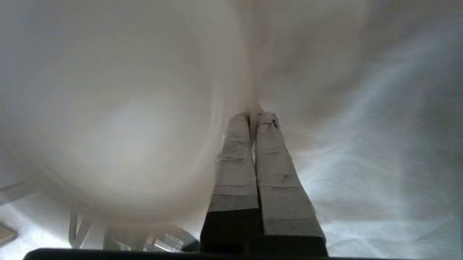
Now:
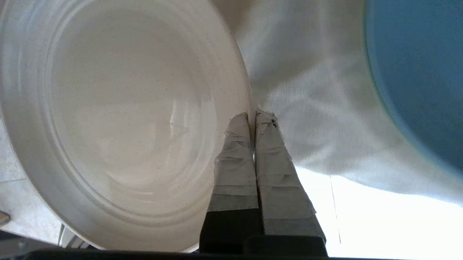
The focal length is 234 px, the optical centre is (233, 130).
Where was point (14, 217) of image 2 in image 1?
[21, 234]
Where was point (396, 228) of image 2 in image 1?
out of view
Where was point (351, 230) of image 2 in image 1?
out of view
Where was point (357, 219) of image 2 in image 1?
out of view
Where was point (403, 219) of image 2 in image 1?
out of view
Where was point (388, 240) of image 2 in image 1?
out of view
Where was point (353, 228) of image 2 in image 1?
out of view
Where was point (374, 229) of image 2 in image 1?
out of view
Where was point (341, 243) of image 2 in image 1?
out of view
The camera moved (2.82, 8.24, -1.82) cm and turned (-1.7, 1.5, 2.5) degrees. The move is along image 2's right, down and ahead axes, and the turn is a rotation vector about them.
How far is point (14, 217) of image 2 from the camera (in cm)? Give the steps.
Match in image 1: (21, 234)
Lens distortion: small
Without the rotation = (21, 234) rotated by (1.7, -1.5, -2.5) degrees = (17, 238)
Shift in y = 238 - 217 = 21 px
Pixels from centre = 238 - 130 = 108 px
Depth = (focal length * move down - pixels from centre * move ahead) / shift = (234 * 8.24 - 108 * (-1.82)) / 21 = (1928.16 - (-196.56)) / 21 = 2124.72 / 21 = 101.2 cm
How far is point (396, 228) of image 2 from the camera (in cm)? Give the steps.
Match in image 1: out of view, so can't triangulate
Depth: about 60.2 cm
